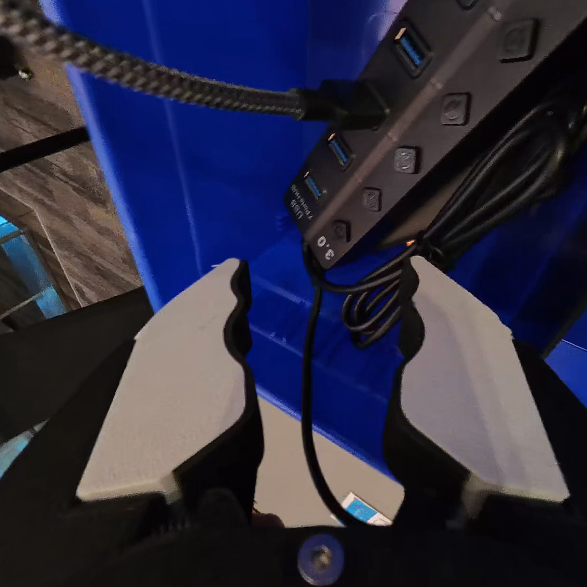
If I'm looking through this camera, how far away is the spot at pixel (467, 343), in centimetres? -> about 8.6 cm
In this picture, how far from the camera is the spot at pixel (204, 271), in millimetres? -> about 186 mm
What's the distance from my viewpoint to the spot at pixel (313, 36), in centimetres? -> about 16.5 cm
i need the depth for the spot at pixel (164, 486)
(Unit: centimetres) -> about 6.3 cm
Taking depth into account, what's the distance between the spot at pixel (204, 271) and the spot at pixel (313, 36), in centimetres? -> about 11.3 cm
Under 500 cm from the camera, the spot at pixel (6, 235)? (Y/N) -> Y
